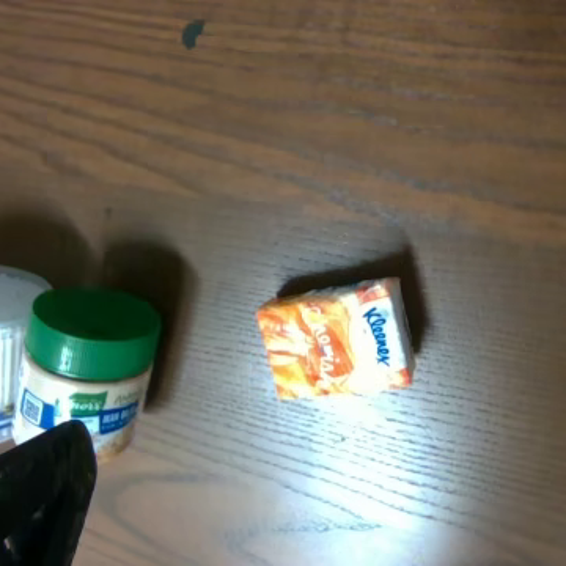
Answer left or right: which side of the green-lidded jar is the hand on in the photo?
Right

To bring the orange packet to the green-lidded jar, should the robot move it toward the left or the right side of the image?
Left

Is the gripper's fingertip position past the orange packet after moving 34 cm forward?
Yep

